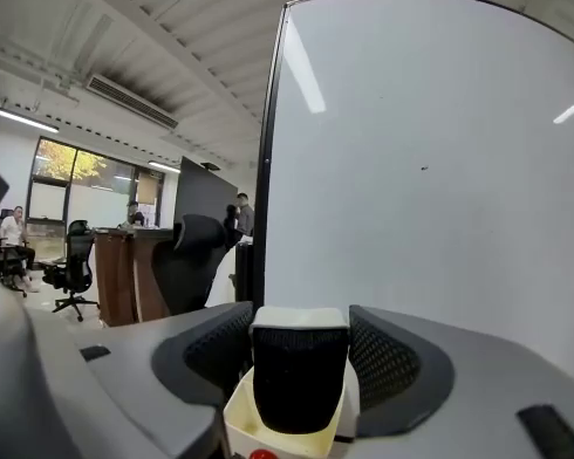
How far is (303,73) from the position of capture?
0.232m

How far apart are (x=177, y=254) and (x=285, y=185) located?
69.9 cm

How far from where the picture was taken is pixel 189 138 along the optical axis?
11.731 ft

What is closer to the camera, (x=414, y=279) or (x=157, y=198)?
(x=414, y=279)

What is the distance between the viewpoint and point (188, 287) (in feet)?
2.401

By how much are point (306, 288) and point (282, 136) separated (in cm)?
21.7

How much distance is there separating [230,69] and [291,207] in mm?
2623

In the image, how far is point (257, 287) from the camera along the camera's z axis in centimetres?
24.4

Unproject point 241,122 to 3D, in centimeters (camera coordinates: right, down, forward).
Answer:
(-86.6, -196.3, 288.9)

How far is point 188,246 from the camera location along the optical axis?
74.5cm

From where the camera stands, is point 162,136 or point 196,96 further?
point 162,136

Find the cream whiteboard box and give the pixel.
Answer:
(272,444)

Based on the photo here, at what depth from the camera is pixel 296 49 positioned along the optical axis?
9.44 inches

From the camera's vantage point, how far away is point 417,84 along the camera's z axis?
16.7cm

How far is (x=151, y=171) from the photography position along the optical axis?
12.934 ft

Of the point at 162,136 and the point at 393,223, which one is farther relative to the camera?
the point at 162,136

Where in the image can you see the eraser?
[300,369]

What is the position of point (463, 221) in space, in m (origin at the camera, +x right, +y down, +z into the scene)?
(0.207, -0.003, 0.153)

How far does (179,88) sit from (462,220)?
10.826ft
